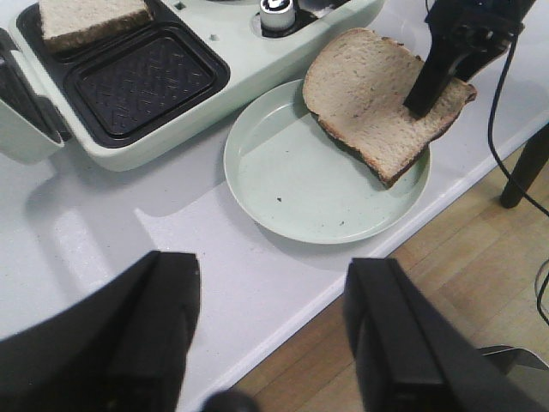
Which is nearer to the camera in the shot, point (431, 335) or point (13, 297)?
point (431, 335)

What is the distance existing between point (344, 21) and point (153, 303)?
0.386m

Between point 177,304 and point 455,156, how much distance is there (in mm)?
356

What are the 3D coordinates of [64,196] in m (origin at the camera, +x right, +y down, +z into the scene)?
(-0.200, 0.009, 0.403)

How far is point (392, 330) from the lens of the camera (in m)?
0.083

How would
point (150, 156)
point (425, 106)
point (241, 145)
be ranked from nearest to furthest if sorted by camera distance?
1. point (425, 106)
2. point (150, 156)
3. point (241, 145)

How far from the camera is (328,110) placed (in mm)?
393

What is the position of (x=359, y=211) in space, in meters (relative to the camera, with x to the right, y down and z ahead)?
(0.073, 0.021, 0.363)

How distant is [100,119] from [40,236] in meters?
0.119

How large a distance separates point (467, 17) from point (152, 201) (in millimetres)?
295

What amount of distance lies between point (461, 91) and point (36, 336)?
357 mm

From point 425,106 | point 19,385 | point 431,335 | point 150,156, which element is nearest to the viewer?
point 19,385

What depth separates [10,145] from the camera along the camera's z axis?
0.284 m

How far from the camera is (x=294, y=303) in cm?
33.3

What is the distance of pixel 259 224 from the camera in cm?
37.1

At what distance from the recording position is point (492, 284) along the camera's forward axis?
42.56 inches

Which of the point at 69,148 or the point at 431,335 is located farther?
the point at 69,148

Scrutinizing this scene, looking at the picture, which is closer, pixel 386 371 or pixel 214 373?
pixel 386 371

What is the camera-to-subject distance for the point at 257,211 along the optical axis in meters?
0.367

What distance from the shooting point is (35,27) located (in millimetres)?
446

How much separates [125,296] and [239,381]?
25.4 centimetres

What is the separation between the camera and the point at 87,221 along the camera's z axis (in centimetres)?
38.7

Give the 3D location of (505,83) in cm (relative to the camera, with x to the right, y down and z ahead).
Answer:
(23.4, -10.5, 43.0)
